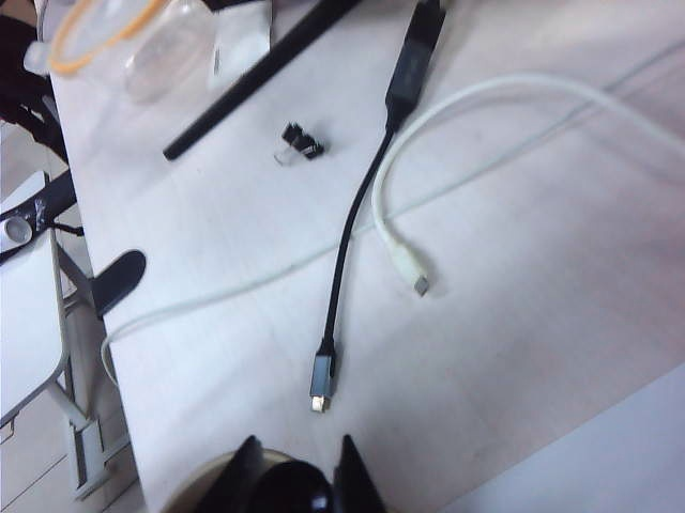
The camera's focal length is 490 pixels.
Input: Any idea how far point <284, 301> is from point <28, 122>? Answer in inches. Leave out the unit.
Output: 53.9
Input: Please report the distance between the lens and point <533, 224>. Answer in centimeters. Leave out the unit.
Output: 24.0
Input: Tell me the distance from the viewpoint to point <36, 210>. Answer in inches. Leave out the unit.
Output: 47.6
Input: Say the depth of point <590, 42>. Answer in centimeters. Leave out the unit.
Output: 27.3
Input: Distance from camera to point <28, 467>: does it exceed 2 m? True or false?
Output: False.
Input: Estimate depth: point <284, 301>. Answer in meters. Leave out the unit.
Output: 0.290
